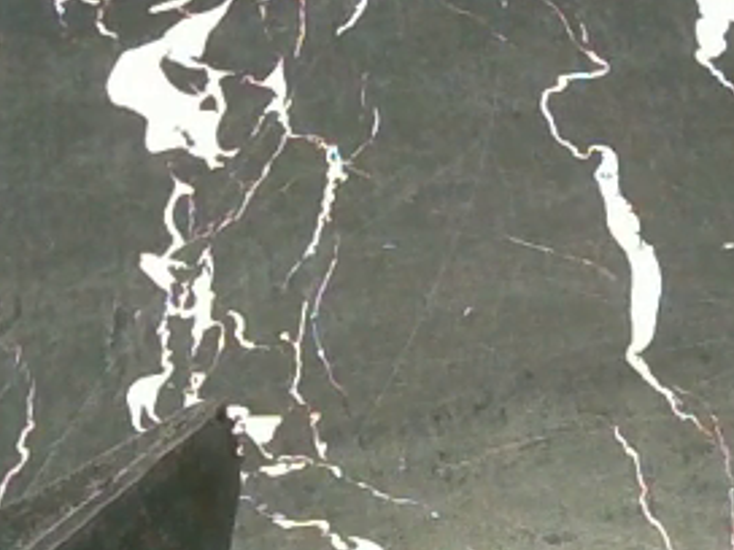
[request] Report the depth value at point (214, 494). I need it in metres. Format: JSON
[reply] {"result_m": 0.143}
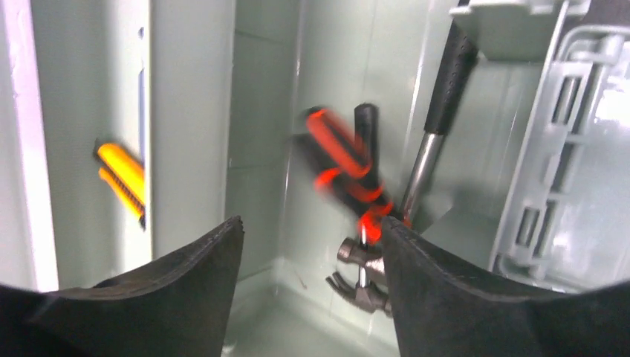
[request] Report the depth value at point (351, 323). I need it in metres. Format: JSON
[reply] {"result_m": 0.292}
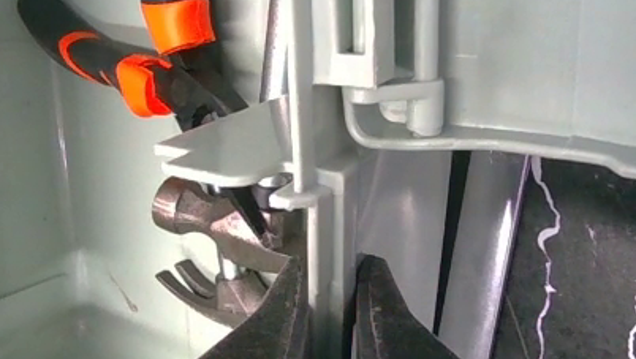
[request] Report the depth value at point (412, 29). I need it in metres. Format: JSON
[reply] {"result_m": 0.111}
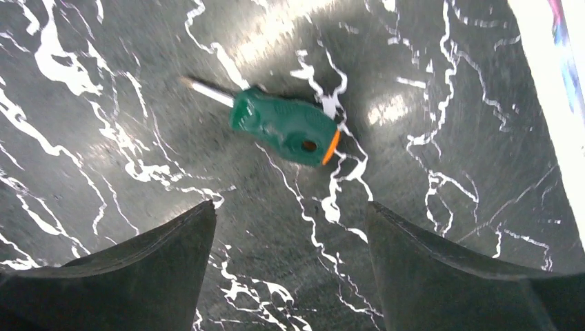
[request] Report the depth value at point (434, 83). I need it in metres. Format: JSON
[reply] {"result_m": 0.172}
